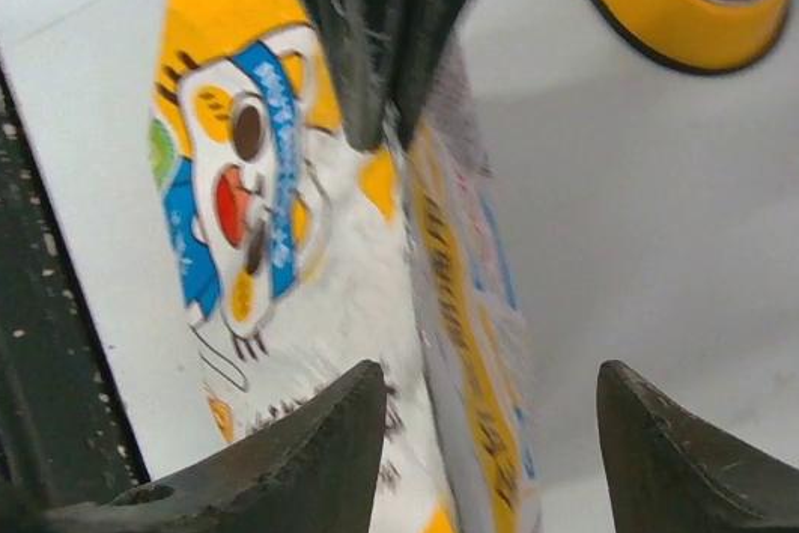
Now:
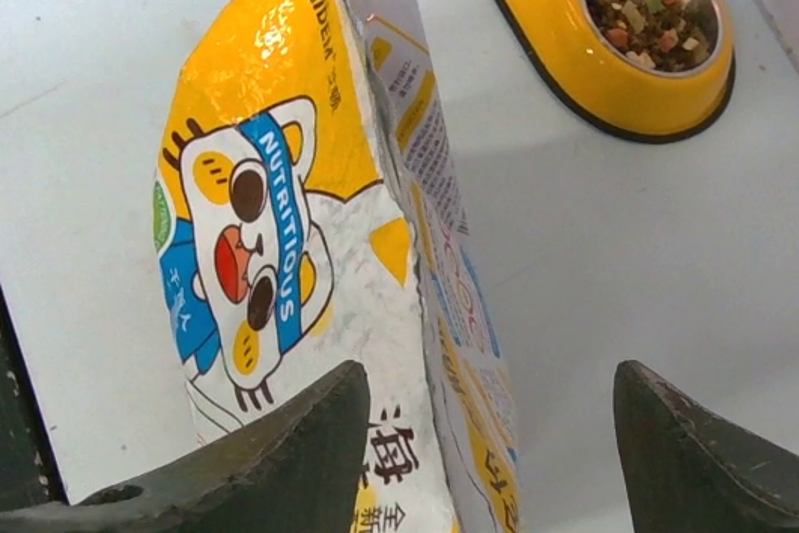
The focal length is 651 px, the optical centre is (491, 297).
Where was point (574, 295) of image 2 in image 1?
[621, 229]
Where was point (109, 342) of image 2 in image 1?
[161, 263]
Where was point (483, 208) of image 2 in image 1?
[532, 138]
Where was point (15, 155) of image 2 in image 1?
[60, 70]
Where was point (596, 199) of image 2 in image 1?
[645, 132]
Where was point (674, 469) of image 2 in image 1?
on the gripper
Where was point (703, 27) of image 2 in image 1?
out of view
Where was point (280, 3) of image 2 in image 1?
out of view
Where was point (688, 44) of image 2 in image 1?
out of view
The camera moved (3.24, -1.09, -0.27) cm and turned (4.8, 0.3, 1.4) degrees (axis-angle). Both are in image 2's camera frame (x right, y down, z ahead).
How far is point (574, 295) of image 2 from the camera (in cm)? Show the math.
In image 1: (621, 229)
Lens distortion: small
Without the rotation = (621, 229) rotated by (-4.8, -0.3, -1.4) degrees = (616, 281)
Shift in x = 616 - 574 = 42 px
Pixels from centre = 616 - 491 = 125 px
Depth = (focal length * move right - pixels from centre * move ahead) / shift = (651 * 3.24 - 125 * (-0.27)) / 42 = (2109.24 - (-33.75)) / 42 = 2142.99 / 42 = 51.0 cm
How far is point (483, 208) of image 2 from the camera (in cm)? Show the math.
In image 1: (532, 138)
Lens distortion: small
Without the rotation = (532, 138) rotated by (-4.8, -0.3, -1.4) degrees = (525, 194)
Shift in x = 525 - 483 = 42 px
Pixels from centre = 525 - 491 = 34 px
Depth = (focal length * move right - pixels from centre * move ahead) / shift = (651 * 3.24 - 34 * (-0.27)) / 42 = (2109.24 - (-9.18)) / 42 = 2118.42 / 42 = 50.4 cm
